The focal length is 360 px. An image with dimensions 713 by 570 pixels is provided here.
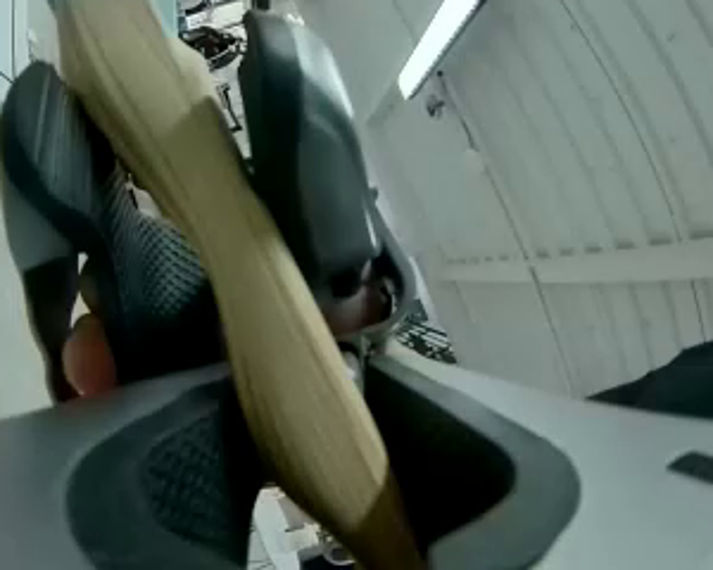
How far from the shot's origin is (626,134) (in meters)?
1.469

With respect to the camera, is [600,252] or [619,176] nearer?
[619,176]

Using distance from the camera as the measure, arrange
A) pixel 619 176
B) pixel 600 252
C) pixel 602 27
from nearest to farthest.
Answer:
pixel 602 27
pixel 619 176
pixel 600 252

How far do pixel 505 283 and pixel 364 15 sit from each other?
2.785 meters

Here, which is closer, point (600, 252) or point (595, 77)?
point (595, 77)

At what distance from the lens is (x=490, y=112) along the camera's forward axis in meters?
2.204

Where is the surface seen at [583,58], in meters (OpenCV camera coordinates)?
(1.175, -1.044, 1.418)

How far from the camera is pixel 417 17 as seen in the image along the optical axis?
225.1 cm

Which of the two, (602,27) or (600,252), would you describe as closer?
(602,27)

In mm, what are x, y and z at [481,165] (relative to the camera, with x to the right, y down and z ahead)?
(854, -770, 2278)

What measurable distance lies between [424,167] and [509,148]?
45.78 inches

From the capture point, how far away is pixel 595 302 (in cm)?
219.4

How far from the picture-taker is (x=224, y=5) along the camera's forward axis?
3444mm

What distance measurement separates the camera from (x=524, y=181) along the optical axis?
2270 mm

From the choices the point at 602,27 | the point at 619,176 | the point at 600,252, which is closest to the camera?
the point at 602,27

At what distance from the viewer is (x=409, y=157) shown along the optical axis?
11.269ft

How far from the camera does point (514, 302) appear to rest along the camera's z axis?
301.8cm

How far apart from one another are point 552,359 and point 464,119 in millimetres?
2031

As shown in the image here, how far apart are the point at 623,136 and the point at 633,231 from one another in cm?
51.7

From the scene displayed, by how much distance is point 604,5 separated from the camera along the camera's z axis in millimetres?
1159

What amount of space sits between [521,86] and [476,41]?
1.462ft

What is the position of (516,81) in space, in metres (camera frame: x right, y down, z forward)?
(1.008, -1.165, 1.863)

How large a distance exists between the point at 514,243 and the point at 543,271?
1.136ft
